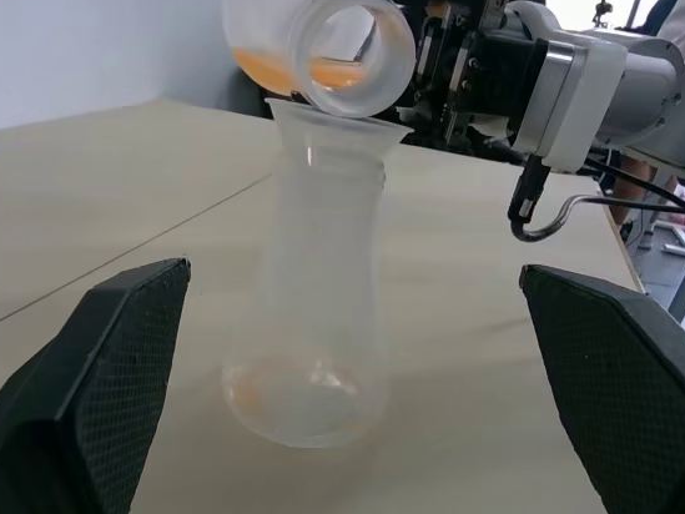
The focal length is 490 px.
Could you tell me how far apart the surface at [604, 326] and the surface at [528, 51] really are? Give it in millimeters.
162 mm
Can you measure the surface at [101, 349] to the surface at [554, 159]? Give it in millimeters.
210 mm
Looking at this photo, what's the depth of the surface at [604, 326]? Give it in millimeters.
76 mm
